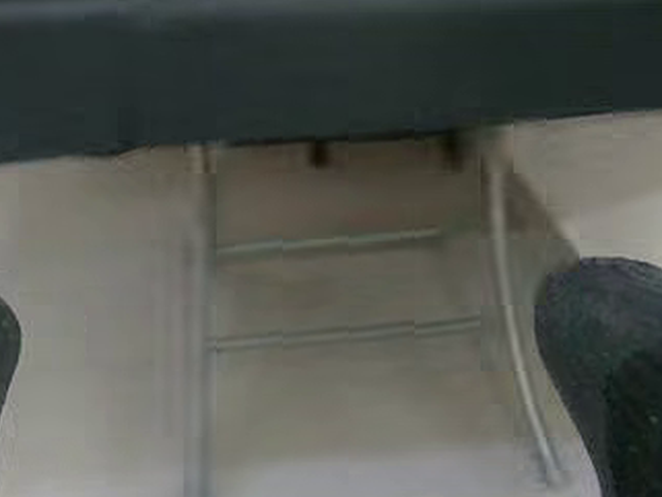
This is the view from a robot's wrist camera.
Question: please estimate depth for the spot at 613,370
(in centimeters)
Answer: 8.7 cm.

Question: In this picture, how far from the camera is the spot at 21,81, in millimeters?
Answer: 500 mm.

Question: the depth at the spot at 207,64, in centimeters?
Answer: 52.1 cm.

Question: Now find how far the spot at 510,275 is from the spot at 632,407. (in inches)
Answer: 40.8 in.

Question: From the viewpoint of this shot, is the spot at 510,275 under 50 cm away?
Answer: No.

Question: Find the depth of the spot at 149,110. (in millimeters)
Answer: 527 mm.

